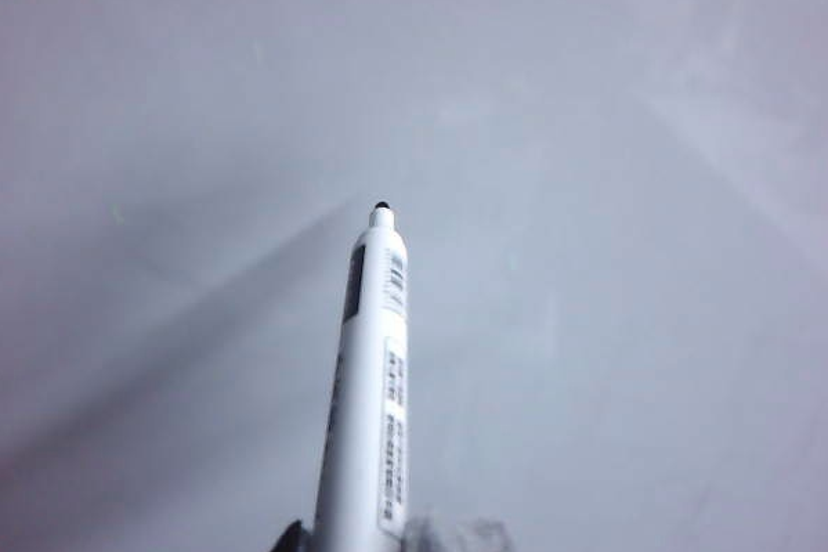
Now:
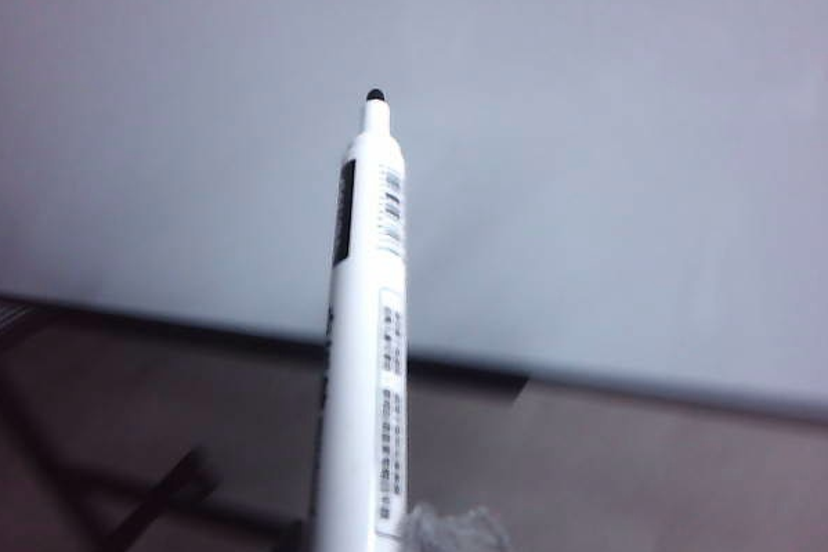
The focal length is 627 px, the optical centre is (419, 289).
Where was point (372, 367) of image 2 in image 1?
moved
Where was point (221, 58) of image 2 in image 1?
out of view
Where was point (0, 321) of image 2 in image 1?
out of view
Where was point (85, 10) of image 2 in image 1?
out of view
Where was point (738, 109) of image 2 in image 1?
out of view
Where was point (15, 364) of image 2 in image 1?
out of view
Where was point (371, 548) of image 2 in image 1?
moved
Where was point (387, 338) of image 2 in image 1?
moved
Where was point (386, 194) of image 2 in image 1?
moved
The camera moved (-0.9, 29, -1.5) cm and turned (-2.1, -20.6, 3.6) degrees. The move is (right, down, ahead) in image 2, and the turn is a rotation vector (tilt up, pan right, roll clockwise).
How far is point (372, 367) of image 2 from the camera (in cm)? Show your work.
In image 1: it moved, so can't triangulate
Depth ≈ 9.6 cm
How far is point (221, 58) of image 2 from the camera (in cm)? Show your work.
In image 1: out of view, so can't triangulate
Depth ≈ 48.8 cm
